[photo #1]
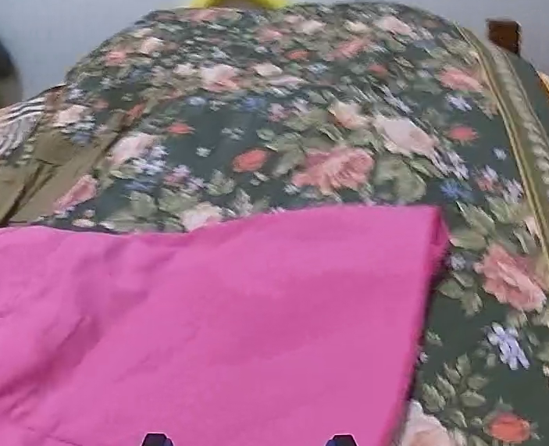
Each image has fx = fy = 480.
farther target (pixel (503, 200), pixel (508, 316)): pixel (503, 200)
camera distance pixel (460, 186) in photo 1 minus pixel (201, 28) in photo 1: -43 cm
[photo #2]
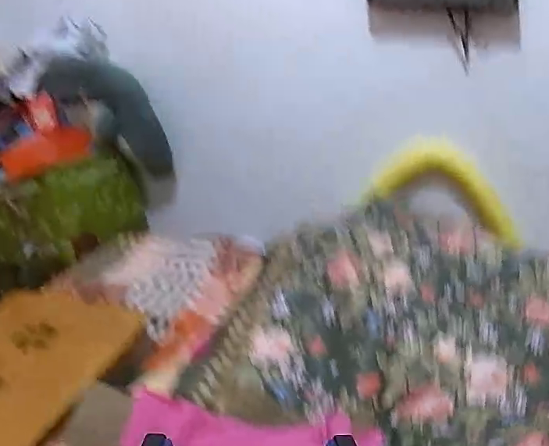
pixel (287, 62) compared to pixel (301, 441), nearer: pixel (301, 441)
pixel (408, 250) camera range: 64 cm
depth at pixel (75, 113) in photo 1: 73 cm
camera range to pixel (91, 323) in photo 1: 26 cm
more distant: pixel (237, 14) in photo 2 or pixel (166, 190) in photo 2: pixel (166, 190) in photo 2
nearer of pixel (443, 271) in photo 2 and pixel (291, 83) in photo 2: pixel (443, 271) in photo 2
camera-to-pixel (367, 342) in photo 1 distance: 24 cm
